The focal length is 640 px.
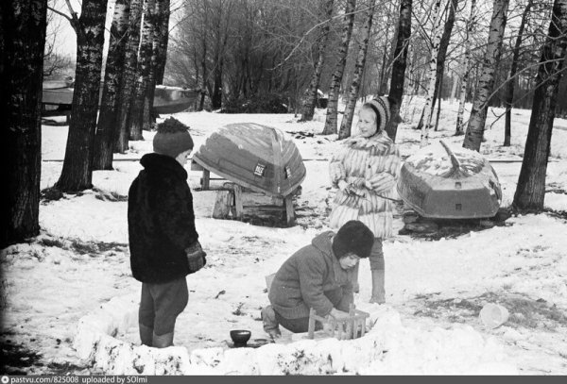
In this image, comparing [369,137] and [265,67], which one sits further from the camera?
[265,67]

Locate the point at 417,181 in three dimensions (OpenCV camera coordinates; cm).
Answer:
(226, -18, 1087)

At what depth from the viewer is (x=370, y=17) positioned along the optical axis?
71.3 feet

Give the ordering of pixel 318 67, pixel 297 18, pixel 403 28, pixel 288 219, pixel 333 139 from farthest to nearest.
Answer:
pixel 297 18 → pixel 318 67 → pixel 333 139 → pixel 403 28 → pixel 288 219

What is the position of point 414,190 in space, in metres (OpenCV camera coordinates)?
(2.22, -0.03, 10.91)

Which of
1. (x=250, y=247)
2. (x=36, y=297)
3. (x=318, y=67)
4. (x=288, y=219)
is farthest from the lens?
(x=318, y=67)

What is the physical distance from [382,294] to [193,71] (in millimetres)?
41511

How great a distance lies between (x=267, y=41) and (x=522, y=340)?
28.7 metres

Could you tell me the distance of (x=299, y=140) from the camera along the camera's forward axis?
850 inches

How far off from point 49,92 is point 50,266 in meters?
18.8

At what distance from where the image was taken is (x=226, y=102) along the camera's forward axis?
3666 cm

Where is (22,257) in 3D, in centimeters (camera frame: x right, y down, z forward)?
(-273, 68, 672)

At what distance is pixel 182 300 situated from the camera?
4.30 metres

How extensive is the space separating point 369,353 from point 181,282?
1323 millimetres

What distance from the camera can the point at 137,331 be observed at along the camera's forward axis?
5.08 metres

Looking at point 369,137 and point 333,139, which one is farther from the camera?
point 333,139

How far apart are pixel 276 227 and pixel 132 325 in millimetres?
5872

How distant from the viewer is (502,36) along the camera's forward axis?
537 inches

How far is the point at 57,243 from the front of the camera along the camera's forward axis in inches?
292

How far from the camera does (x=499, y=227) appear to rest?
400 inches

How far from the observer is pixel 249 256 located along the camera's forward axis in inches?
331

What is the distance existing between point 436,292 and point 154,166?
3.84 metres

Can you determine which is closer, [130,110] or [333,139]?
[130,110]
